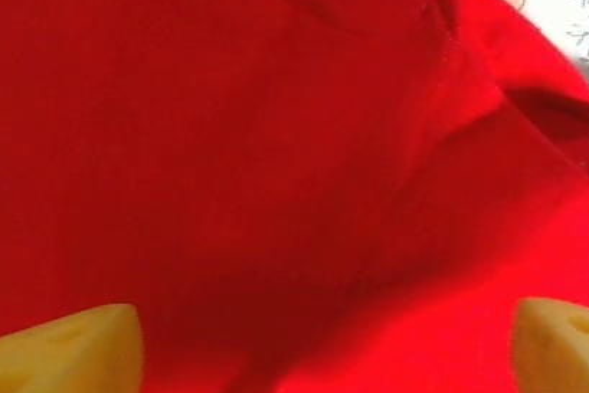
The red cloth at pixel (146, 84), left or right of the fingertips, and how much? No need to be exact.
That's 0.05m to the left.
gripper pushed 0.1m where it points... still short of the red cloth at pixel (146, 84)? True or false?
False
